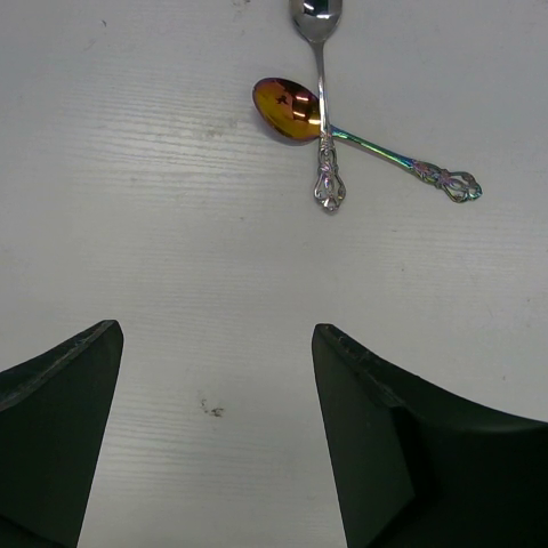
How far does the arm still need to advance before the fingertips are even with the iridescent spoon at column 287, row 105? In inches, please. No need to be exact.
7 inches.
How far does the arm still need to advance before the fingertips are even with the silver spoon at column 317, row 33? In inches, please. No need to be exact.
9 inches.
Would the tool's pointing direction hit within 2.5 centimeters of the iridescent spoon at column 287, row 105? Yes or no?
No.
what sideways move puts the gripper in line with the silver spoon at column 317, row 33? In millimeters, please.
59 millimeters right.
